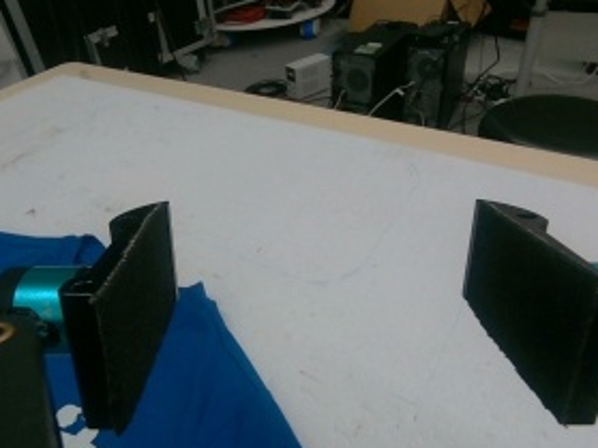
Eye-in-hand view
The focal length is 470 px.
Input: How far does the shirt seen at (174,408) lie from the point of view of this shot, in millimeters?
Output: Approx. 244 mm
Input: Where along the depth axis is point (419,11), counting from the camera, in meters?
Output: Approx. 2.325 m
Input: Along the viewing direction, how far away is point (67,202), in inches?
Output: Approx. 16.6 in
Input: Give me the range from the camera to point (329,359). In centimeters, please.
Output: Approx. 27.2 cm
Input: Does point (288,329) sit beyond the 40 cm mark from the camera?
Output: No
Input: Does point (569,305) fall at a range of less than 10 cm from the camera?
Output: Yes
